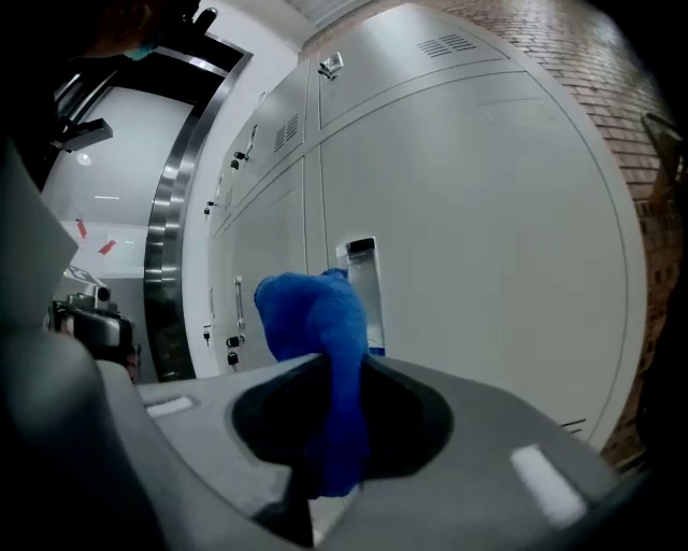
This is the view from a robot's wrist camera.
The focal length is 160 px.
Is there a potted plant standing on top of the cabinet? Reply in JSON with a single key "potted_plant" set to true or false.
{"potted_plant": false}

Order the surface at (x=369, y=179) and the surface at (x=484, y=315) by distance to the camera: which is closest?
Should be the surface at (x=484, y=315).

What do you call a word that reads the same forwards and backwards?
A palindrome

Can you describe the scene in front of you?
I'm holding something blue and soft in my gripper, close to a pale grey cabinet with several doors, some with keys hanging from their locks. To the left is a shiny metal frame around a pale panel with red marks on it, and a brick-patterned surface is visible at the upper right.

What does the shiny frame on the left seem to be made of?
It seems to be made of polished metal.

